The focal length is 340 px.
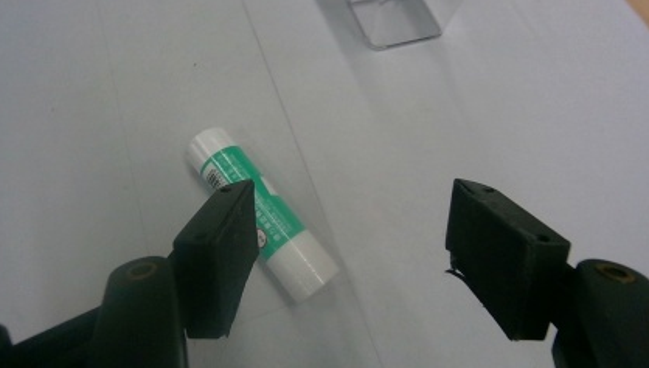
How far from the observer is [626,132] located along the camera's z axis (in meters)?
0.230

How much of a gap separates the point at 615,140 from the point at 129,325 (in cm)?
29.1

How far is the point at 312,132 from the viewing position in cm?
20.3

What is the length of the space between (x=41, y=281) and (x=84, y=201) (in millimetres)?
42

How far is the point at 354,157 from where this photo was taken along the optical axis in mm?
201

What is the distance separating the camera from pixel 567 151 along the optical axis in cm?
22.0

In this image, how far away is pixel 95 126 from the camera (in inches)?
7.47

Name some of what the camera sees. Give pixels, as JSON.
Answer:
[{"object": "stick", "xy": [233, 174]}]

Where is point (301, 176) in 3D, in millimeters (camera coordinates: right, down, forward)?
(-13, -4, 193)

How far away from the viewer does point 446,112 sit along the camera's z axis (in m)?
0.219

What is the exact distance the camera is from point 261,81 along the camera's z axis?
21.2 cm

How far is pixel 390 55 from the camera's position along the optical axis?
230 mm

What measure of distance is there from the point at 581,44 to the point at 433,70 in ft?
0.410

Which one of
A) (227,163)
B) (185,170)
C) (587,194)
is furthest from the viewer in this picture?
(587,194)

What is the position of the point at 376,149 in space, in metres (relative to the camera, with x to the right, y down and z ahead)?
(0.031, -0.021, 0.204)

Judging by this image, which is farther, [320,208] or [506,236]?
[320,208]

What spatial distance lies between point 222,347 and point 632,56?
34.4 cm

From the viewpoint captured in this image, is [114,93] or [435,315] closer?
[435,315]
